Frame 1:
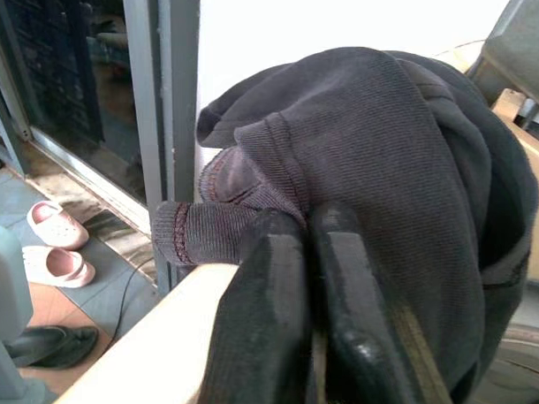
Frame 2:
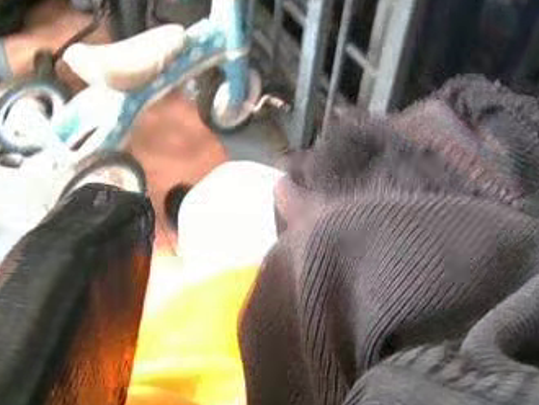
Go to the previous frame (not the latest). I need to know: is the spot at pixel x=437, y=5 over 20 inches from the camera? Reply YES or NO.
NO

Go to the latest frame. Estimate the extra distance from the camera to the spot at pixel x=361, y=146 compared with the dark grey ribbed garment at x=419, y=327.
about 1.3 inches

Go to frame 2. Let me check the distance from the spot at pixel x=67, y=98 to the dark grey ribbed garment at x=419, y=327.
about 50.7 inches

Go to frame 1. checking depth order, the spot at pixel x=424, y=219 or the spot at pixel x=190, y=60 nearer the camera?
the spot at pixel x=424, y=219

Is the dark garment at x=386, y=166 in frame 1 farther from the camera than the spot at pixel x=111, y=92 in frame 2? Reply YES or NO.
NO

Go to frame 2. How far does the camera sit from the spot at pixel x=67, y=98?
about 50.7 inches

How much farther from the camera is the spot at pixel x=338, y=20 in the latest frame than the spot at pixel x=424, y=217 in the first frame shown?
42.8 inches

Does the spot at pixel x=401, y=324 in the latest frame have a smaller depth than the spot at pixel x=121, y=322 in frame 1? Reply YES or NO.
YES

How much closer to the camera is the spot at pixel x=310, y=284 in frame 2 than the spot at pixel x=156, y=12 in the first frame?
15.5 inches

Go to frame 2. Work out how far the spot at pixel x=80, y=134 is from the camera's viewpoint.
about 47.9 inches

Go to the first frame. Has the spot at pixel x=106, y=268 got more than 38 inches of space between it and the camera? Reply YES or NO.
YES

